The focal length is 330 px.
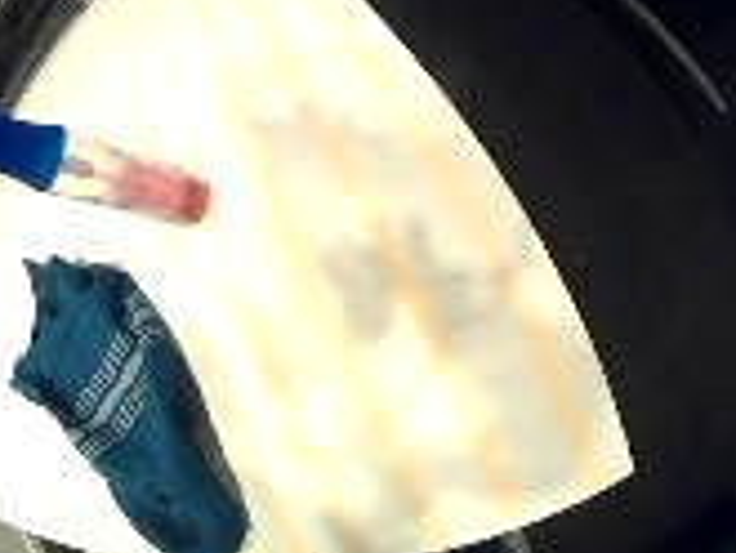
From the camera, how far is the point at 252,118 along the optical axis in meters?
0.296

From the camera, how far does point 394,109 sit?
0.852 feet

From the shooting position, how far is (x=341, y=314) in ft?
0.864

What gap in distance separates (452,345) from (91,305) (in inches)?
13.82

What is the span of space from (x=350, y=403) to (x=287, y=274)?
0.383ft

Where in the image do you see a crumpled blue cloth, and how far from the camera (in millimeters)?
[131,408], 292 millimeters

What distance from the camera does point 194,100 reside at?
0.320 meters

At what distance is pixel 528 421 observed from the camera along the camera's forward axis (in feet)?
0.739

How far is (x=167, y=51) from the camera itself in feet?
1.126

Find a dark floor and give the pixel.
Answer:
[675,73]

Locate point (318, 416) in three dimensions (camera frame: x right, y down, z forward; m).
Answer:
(-0.037, 0.115, 0.264)

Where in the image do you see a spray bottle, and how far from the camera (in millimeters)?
(42, 158), 153 millimeters

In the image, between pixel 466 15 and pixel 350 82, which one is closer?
pixel 350 82

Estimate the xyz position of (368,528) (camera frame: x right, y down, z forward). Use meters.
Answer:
(0.006, 0.213, 0.249)

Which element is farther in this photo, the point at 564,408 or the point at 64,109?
the point at 64,109

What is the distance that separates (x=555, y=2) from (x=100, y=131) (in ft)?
4.158

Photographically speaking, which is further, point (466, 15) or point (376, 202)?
point (466, 15)

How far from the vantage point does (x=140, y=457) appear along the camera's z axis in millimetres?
271

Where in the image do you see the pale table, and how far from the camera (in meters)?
(408, 251), 0.253 meters

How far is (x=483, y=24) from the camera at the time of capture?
33.22 inches

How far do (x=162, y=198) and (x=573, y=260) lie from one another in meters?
0.848
